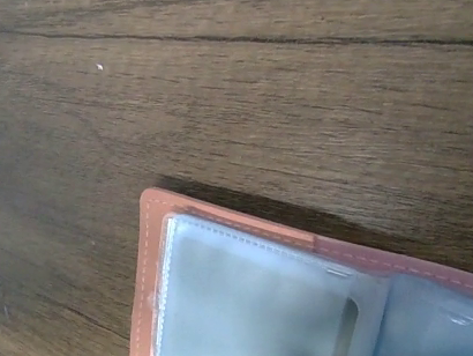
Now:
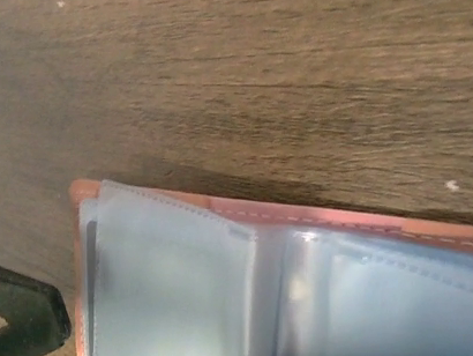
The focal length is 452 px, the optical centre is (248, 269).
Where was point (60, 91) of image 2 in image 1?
[97, 147]
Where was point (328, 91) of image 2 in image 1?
[380, 194]
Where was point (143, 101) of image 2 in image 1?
[193, 171]
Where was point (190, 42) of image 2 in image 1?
[246, 129]
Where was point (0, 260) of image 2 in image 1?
[18, 295]
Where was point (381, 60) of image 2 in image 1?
[429, 177]
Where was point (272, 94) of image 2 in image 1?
[328, 187]
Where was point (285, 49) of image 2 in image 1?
[341, 152]
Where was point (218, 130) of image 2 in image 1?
[273, 209]
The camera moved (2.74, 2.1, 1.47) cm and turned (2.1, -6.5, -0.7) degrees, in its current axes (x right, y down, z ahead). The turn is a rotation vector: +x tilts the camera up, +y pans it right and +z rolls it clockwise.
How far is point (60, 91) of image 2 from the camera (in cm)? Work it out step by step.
Match in image 1: (97, 147)
Lens distortion: small
With the camera's turn undone = (97, 147) rotated by (-2.1, 6.5, 0.7) degrees = (155, 167)
Shift in x = 155 − 60 = 95 px
Pixels from centre = 155 − 248 = -93 px
Depth = (focal length × move right − pixels from centre × move ahead) ÷ shift = (452 × 2.74 − (-93) × 1.47) ÷ 95 = (1238.48 − (-136.71)) ÷ 95 = 1375.19 ÷ 95 = 14.5 cm
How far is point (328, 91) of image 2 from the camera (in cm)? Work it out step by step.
Match in image 1: (380, 194)
Lens distortion: small
With the camera's turn undone = (380, 194) rotated by (-2.1, 6.5, 0.7) degrees = (438, 210)
Shift in y = 210 − 91 = 119 px
Pixels from centre = 210 − 269 = -59 px
Depth = (focal length × move down − pixels from centre × move ahead) ÷ shift = (452 × 2.1 − (-59) × 1.47) ÷ 119 = (949.2 − (-86.73)) ÷ 119 = 1035.93 ÷ 119 = 8.7 cm
